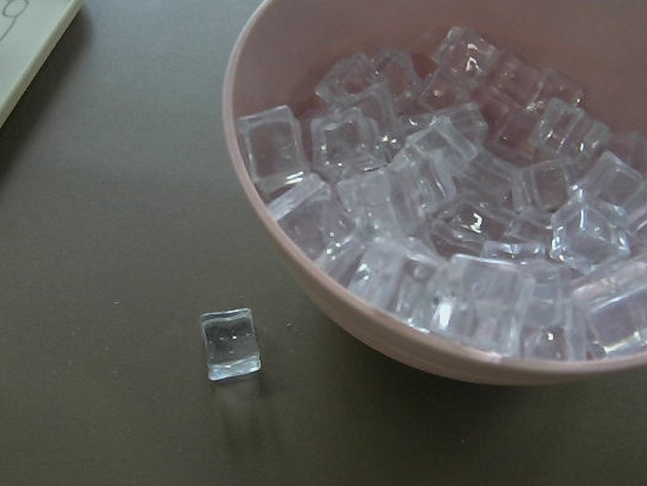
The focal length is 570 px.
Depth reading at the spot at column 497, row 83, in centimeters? 26.2 centimeters
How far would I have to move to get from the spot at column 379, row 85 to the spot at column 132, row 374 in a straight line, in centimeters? 16.3 centimeters
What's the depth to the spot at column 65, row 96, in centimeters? 31.7 centimeters
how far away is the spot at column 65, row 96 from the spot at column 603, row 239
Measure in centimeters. 28.1 centimeters
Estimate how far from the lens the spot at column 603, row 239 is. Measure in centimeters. 21.8 centimeters
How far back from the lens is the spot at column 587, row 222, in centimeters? 22.3 centimeters
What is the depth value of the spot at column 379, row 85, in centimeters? 25.1 centimeters
